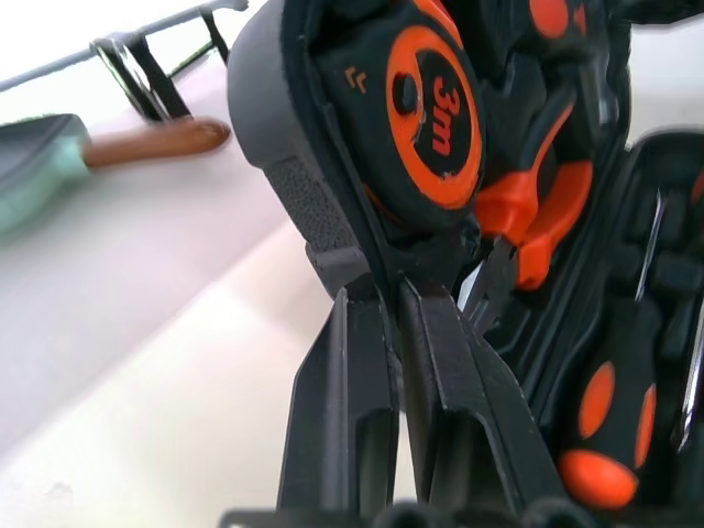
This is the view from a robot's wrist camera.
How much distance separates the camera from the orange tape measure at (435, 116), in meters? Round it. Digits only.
0.10

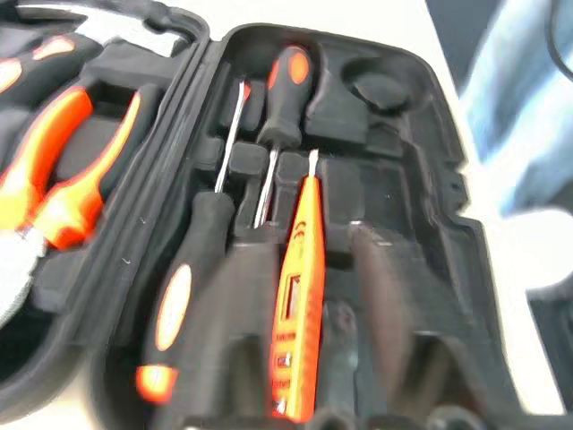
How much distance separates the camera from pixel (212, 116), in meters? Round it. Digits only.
0.18

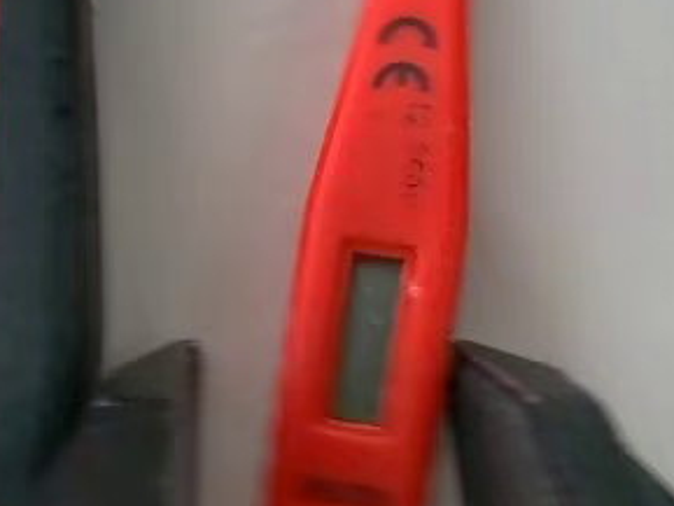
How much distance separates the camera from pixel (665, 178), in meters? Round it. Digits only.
0.11

